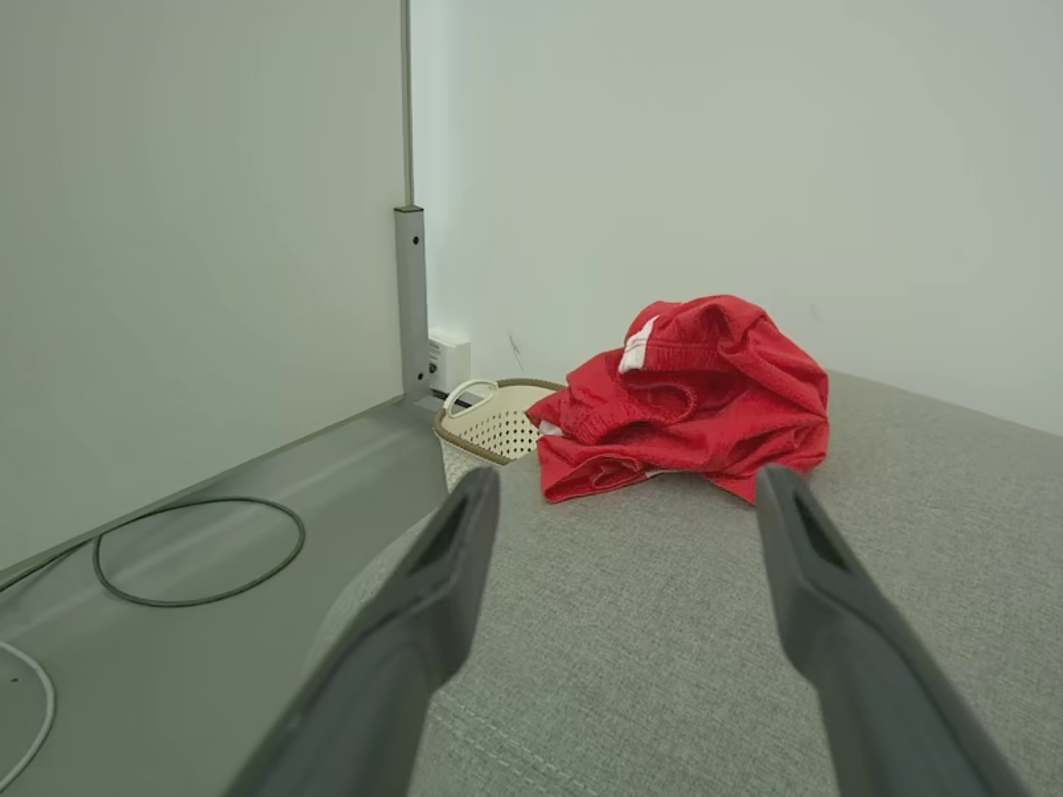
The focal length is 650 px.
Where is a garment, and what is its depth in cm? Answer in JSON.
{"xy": [690, 395], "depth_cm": 37.9}
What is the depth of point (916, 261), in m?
0.660
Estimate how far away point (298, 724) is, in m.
0.064
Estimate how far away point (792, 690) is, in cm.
26.0
